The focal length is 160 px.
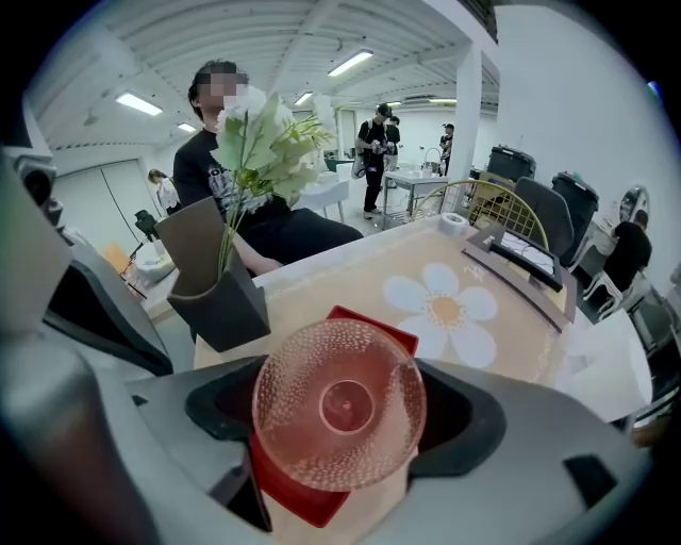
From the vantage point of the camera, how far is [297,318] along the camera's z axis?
20.6cm

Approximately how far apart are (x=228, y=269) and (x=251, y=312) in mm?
57

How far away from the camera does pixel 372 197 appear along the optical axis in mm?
2200

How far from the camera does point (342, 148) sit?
13.613 ft

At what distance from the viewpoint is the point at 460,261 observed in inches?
10.14

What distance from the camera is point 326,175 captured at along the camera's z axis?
1518mm

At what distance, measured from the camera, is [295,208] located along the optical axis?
2.334ft

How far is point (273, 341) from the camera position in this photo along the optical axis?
0.184 meters

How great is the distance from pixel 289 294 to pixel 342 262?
10.5 centimetres

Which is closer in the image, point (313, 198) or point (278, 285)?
point (278, 285)

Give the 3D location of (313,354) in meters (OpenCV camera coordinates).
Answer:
(-0.018, 0.050, 0.096)

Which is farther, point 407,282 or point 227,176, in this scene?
point 227,176

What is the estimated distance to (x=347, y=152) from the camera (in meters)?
4.316

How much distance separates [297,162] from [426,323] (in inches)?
9.47

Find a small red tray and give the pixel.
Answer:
[397,334]

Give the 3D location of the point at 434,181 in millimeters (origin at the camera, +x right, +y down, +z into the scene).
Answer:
(1064, -1082, 1516)

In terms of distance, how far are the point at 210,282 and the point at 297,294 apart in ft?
0.397

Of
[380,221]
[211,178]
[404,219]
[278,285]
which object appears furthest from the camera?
[380,221]
